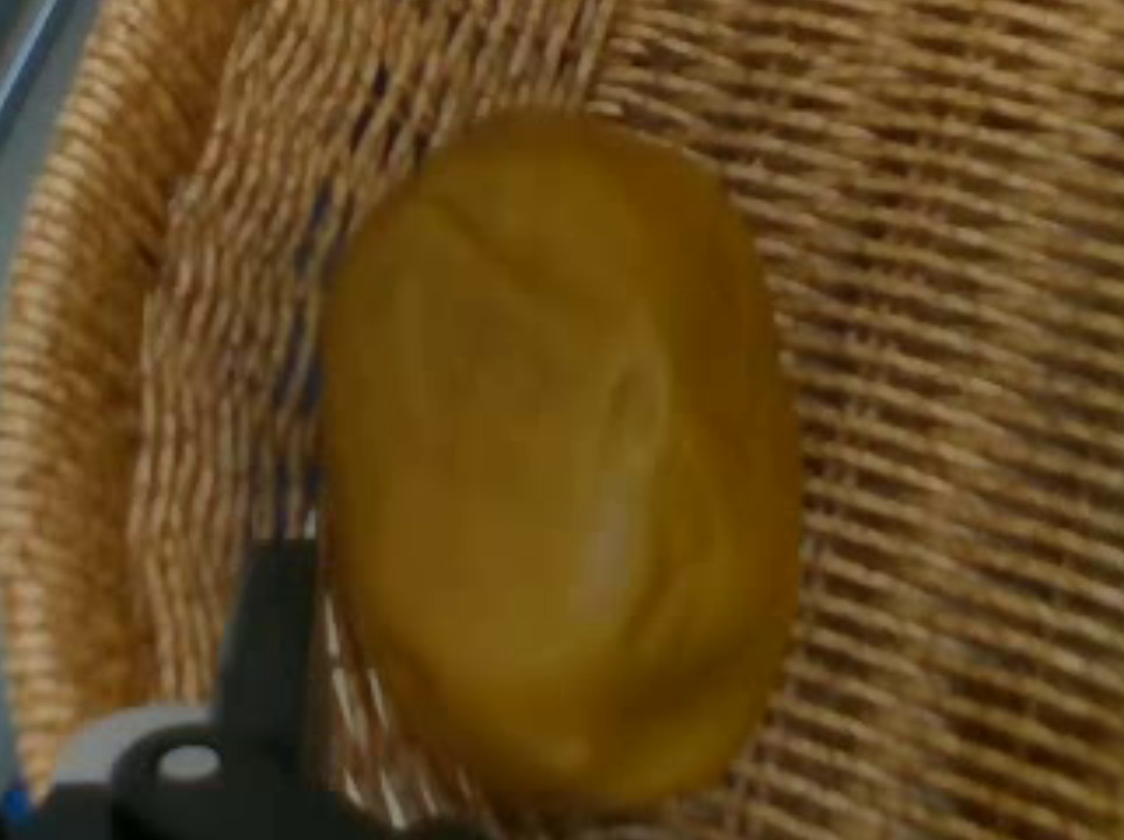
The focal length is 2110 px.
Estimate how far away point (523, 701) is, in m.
0.24
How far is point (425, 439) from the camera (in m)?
0.25
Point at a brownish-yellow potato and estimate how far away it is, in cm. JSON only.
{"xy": [569, 442], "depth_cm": 24.6}
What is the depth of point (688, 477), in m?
0.24
